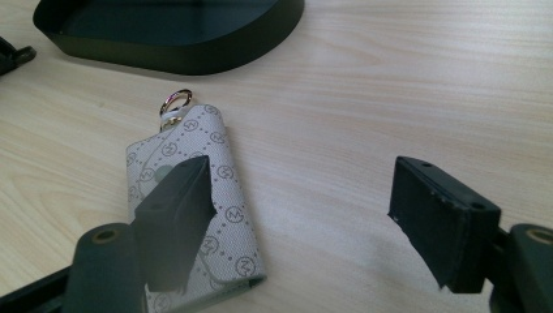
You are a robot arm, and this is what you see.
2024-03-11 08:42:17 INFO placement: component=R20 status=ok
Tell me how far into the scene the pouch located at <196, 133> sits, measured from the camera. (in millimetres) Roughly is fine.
159 mm
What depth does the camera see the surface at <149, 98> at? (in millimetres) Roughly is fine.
225 mm
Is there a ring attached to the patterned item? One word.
Yes
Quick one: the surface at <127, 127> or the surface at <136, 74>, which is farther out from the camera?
the surface at <136, 74>
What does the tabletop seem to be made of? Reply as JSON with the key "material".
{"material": "wood or wood-look laminate"}
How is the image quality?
Slightly grainy, fairly even lighting
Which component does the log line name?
The log line names component R20.
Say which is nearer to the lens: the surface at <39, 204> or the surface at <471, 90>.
the surface at <471, 90>
